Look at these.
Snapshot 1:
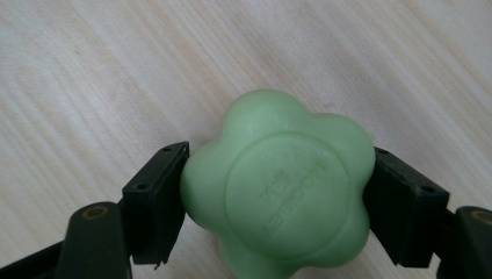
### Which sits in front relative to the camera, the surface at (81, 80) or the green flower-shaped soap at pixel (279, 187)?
the green flower-shaped soap at pixel (279, 187)

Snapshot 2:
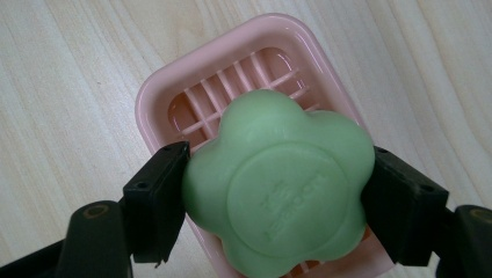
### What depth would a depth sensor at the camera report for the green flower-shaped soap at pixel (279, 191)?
0.072 m

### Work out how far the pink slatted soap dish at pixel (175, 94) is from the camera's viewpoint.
0.113 m

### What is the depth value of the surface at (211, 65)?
0.110 m

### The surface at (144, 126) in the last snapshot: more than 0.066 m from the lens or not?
yes

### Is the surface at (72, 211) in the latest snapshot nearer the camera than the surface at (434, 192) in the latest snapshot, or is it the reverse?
the surface at (434, 192) in the latest snapshot

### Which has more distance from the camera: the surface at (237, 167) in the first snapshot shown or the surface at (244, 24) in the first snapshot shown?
the surface at (244, 24) in the first snapshot shown

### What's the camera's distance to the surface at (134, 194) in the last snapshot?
0.064 m

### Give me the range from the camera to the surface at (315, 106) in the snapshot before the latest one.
0.113 m

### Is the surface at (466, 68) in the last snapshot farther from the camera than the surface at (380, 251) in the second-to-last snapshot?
yes

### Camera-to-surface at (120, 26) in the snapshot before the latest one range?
0.110 m

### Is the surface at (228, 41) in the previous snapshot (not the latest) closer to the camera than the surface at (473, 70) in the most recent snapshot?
yes

